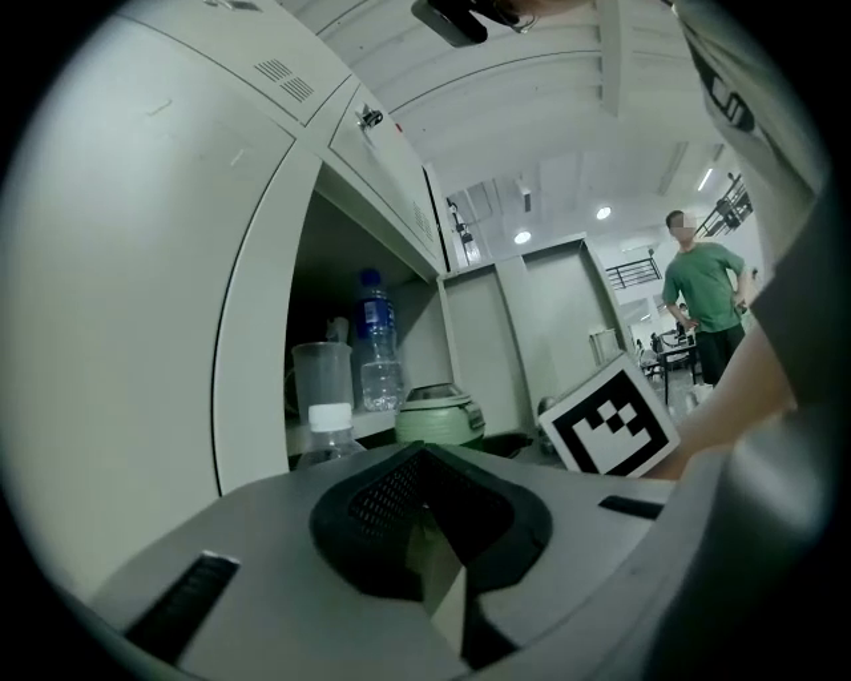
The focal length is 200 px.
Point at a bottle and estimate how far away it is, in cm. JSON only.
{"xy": [382, 383], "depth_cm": 26.9}
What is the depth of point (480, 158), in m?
1.107
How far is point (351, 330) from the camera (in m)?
0.427
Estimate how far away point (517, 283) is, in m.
0.279
